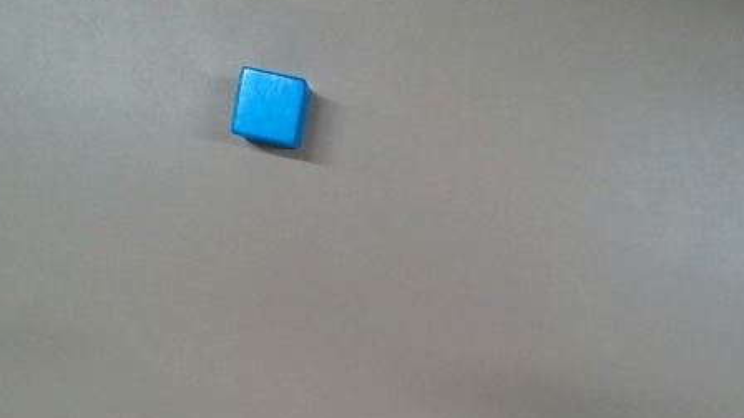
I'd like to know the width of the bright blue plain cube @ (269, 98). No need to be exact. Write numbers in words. fifty-two millimetres
